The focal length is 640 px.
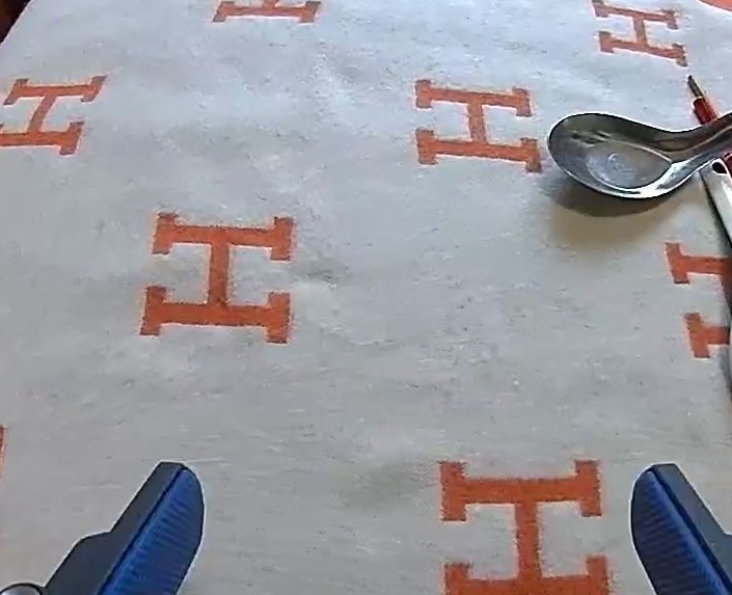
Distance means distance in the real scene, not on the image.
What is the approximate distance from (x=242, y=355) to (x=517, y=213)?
10.2 cm

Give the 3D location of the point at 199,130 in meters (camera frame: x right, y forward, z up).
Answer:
(-0.062, 0.225, 0.061)

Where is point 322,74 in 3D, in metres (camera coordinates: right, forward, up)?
(-0.018, 0.241, 0.088)

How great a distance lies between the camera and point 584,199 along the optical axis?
0.215 meters

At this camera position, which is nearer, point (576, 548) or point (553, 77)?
point (576, 548)

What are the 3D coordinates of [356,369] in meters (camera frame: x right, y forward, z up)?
(-0.003, 0.182, -0.020)

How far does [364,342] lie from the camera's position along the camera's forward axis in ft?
0.610

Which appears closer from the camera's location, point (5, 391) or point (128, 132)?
point (5, 391)

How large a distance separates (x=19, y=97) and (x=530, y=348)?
227mm

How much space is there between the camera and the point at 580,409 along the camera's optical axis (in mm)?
177

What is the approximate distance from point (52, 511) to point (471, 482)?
117 millimetres

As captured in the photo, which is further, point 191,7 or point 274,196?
point 191,7

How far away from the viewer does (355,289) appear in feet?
0.637

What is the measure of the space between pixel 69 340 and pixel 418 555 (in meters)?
0.121

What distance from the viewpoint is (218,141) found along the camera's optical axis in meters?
0.222

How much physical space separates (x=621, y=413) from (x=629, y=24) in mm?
200

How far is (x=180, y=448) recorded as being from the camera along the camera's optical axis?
0.168m

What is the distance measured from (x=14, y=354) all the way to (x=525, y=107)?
20.4 centimetres

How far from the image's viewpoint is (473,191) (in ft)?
0.703

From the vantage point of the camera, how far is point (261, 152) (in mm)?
220

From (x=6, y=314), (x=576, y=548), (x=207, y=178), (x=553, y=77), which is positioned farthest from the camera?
(x=553, y=77)

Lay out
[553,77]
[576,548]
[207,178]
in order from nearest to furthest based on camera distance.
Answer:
[576,548]
[207,178]
[553,77]

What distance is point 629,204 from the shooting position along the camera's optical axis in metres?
0.215
